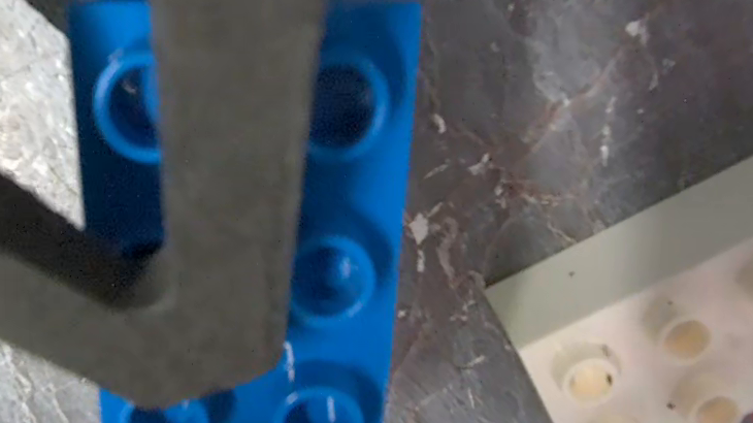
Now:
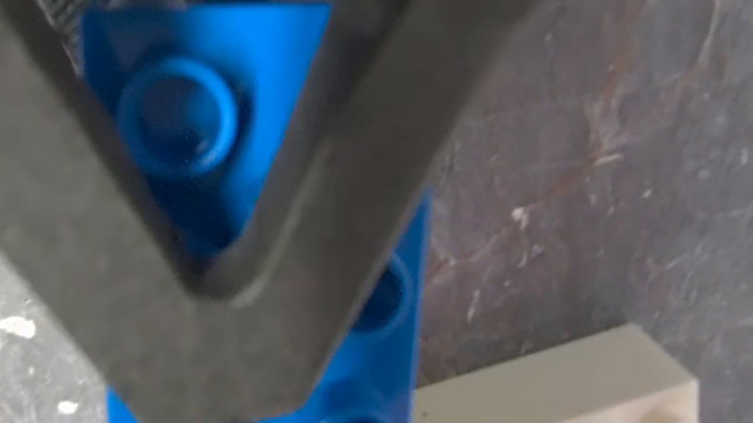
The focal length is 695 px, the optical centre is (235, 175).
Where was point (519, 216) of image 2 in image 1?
[635, 30]
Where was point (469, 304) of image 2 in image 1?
[600, 145]
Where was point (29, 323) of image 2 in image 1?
hidden
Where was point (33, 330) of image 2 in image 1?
hidden
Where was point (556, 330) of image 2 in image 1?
[718, 151]
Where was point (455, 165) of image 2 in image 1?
out of view
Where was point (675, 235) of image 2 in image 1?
out of view
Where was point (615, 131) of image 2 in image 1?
out of view
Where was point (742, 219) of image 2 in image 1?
out of view
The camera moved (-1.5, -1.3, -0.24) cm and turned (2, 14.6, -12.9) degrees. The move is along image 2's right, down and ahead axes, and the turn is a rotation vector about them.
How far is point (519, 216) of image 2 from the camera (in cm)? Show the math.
Same point in image 1: (635, 30)
Lens distortion: small, but non-square pixels can throw off triangulation
Depth ≈ 12.9 cm
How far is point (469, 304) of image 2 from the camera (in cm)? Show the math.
Same point in image 1: (600, 145)
Lens distortion: small, but non-square pixels can throw off triangulation
Depth ≈ 13.4 cm
